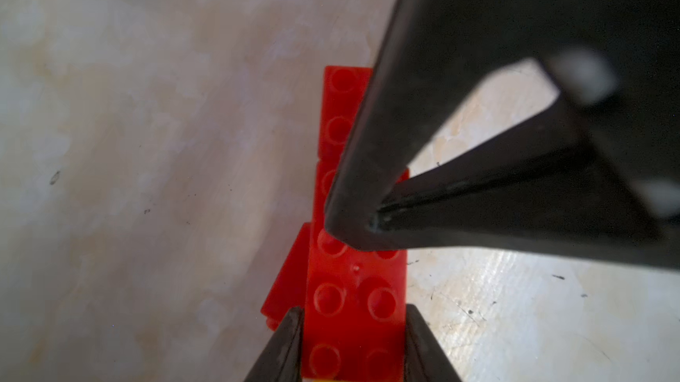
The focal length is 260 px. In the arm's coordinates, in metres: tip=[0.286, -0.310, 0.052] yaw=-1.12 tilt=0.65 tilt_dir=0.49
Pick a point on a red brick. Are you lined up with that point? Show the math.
Red brick: at (356, 278)
Spot straight below the gripper: (348, 323)
Error right in the picture ≈ 0.004 m
Error up in the picture ≈ 0.017 m
Picture right, in the arm's axes = (cos(yaw), sin(yaw)) = (cos(-1.12), sin(-1.12)) = (0.436, -0.900)
Picture up, in the arm's axes = (-sin(yaw), cos(yaw)) = (0.900, 0.436)
Move = error right · picture right + error up · picture up = 0.004 · (0.436, -0.900) + 0.017 · (0.900, 0.436) = (0.017, 0.004) m
Target = tip + move = (0.286, -0.310) + (0.017, 0.004) = (0.303, -0.306) m
Distance to move = √(0.017² + 0.004²) = 0.017 m
Lined up (within 0.02 m)? 0.017 < 0.02, so yes
